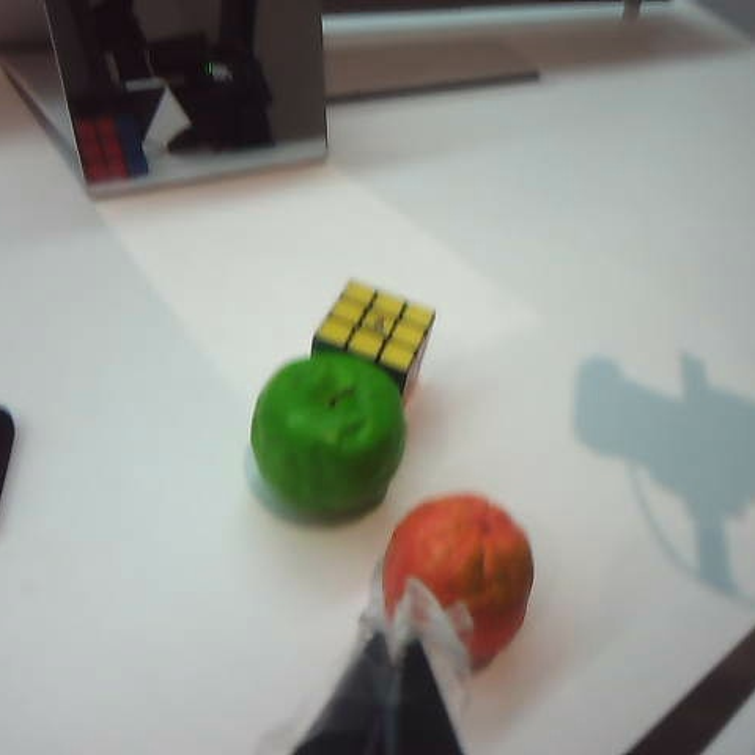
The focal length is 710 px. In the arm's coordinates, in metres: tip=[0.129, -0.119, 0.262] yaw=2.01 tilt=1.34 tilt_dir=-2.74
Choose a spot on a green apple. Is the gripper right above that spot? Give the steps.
Green apple: pixel (327, 439)
Going straight down, the gripper lands: below the image
Gap right in the image ≈ -0.025 m
Gap up in the image ≈ 0.186 m
Image right, in the arm's axes = (cos(yaw), sin(yaw)) = (cos(2.01), sin(2.01)) = (-0.425, 0.905)
Image up, in the arm's axes = (-sin(yaw), cos(yaw)) = (-0.905, -0.425)
Move = gap right × image right + gap up × image up = -0.025 × (-0.425, 0.905) + 0.186 × (-0.905, -0.425) = (-0.158, -0.102) m
Goal = tip + move = (0.129, -0.119) + (-0.158, -0.102) = (-0.029, -0.221) m
Distance to move = √((-0.158)² + (-0.102)²) = 0.188 m
Lined up (within 0.02 m)? 0.188 ≥ 0.02, so no
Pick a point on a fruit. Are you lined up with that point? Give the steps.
Fruit: pixel (456, 543)
Going straight down, the gripper lands: below the image
Gap right in the image ≈ 0.040 m
Gap up in the image ≈ 0.141 m
Image right, in the arm's axes = (cos(yaw), sin(yaw)) = (cos(2.01), sin(2.01)) = (-0.425, 0.905)
Image up, in the arm's axes = (-sin(yaw), cos(yaw)) = (-0.905, -0.425)
Move = gap right × image right + gap up × image up = 0.040 × (-0.425, 0.905) + 0.141 × (-0.905, -0.425) = (-0.145, -0.024) m
Goal = tip + move = (0.129, -0.119) + (-0.145, -0.024) = (-0.016, -0.143) m
Distance to move = √((-0.145)² + (-0.024)²) = 0.147 m
Lined up (within 0.02 m)? 0.147 ≥ 0.02, so no
